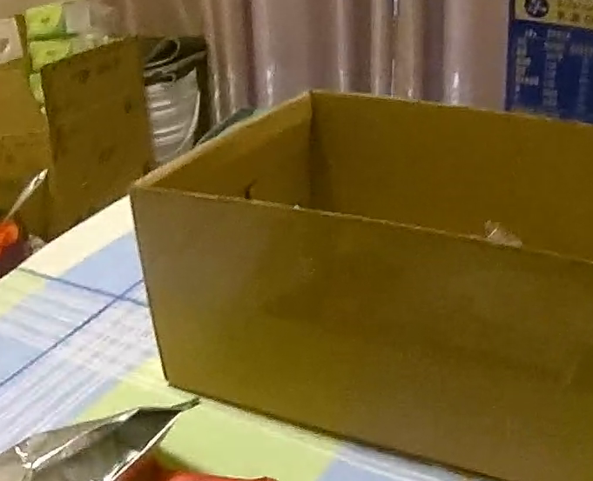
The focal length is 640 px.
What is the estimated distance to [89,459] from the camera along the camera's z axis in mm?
255

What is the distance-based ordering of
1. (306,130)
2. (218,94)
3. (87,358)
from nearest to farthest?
1. (87,358)
2. (306,130)
3. (218,94)

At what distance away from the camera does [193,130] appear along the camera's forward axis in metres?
1.815

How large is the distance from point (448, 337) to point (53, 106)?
1119 mm

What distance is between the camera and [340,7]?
5.222ft

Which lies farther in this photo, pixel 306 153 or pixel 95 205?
pixel 95 205

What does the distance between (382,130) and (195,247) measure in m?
0.211

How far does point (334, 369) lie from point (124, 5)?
75.25 inches

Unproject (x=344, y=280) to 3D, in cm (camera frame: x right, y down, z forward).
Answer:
(2.1, 1.8, 29.2)

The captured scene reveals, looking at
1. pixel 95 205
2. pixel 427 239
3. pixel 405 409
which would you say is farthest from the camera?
pixel 95 205

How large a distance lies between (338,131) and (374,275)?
9.34 inches

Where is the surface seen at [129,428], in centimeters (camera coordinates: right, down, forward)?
(-7.4, 8.1, 27.1)

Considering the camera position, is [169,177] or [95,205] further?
[95,205]

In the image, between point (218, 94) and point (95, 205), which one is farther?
point (218, 94)

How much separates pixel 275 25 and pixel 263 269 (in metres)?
1.511

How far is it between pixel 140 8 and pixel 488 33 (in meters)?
1.061

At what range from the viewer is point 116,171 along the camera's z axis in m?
1.459

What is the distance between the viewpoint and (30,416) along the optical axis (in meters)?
0.362

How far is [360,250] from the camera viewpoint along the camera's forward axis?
28.1 centimetres

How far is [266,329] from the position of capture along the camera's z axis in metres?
0.327

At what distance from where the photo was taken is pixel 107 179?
4.692 ft

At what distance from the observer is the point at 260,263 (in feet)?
1.016

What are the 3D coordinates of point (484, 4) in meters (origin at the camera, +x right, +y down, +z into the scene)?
(0.440, -0.578, 1.446)
